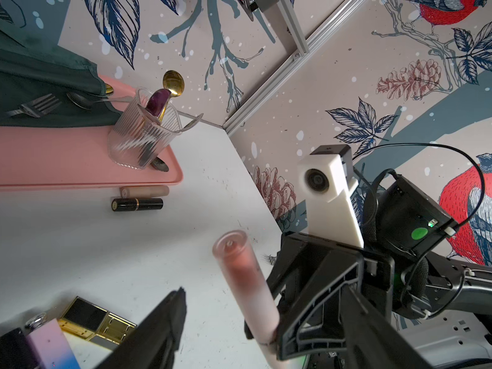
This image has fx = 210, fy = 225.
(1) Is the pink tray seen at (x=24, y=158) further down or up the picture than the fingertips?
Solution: Up.
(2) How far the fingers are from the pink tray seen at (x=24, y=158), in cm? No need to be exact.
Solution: 37 cm.
